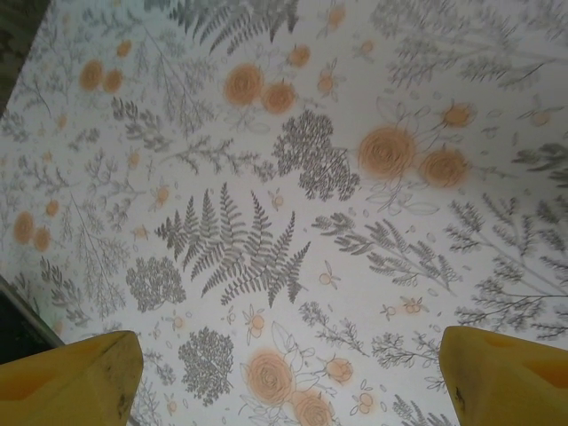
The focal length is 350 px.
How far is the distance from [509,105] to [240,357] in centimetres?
27.1

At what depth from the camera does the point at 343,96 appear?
275 mm

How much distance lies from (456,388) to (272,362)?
206mm

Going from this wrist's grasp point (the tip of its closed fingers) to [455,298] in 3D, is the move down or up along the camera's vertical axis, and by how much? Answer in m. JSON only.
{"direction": "down", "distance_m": 0.021}

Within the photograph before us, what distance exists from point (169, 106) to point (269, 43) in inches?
4.66

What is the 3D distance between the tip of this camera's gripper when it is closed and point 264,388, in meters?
0.205

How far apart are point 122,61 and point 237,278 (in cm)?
28.4

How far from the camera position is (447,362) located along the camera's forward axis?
0.298 feet

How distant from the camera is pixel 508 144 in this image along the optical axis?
0.737 ft

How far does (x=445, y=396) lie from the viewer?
0.221 meters

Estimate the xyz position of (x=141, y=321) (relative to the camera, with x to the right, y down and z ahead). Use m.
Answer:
(-0.138, 0.104, 0.328)

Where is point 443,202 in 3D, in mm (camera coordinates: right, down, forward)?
(107, -7, 236)

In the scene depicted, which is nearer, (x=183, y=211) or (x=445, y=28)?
(x=445, y=28)

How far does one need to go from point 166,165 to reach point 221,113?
76 mm

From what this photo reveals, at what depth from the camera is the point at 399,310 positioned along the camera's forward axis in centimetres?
23.9

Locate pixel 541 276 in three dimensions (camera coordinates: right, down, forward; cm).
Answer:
(15.6, 3.9, 20.9)

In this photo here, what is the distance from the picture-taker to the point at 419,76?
0.831 feet

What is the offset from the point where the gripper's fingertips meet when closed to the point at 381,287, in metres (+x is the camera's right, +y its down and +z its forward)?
(0.066, 0.018, 0.152)

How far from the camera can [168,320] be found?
316 millimetres

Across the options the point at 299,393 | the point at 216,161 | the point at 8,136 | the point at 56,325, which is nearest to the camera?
the point at 299,393

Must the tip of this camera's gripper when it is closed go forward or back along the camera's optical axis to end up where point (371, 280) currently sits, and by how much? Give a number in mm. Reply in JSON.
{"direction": "forward", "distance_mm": 156}

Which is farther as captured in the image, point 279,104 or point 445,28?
point 279,104

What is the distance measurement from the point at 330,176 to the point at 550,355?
0.684 ft

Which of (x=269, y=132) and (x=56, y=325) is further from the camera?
(x=56, y=325)

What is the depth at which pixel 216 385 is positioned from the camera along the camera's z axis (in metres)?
0.287

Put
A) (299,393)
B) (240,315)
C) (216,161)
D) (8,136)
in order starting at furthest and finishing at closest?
(8,136) > (216,161) > (240,315) > (299,393)

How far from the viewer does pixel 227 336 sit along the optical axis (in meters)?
0.289
